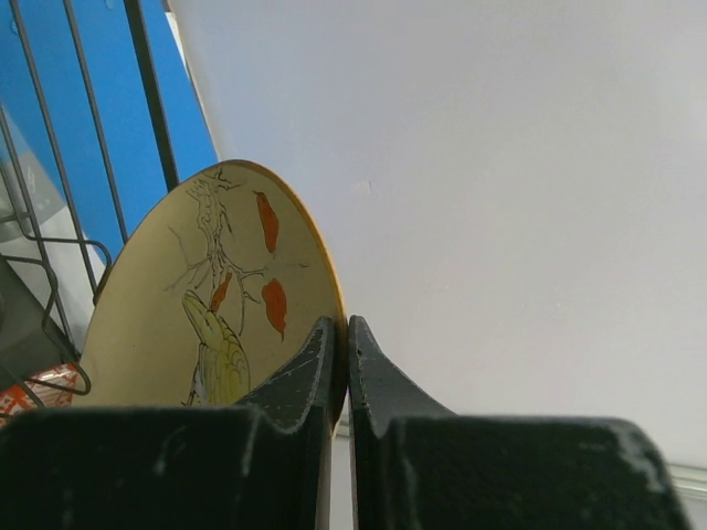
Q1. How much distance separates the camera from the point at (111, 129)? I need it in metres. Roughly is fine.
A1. About 0.34 metres.

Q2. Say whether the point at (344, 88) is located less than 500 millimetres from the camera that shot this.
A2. yep

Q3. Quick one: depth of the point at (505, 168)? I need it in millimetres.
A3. Estimated at 415 millimetres.

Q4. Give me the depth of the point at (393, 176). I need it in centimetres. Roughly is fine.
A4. It's about 45 centimetres away.

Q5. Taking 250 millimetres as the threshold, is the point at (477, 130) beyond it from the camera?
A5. yep

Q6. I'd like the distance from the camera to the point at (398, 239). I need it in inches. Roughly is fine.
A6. 20 inches or so.

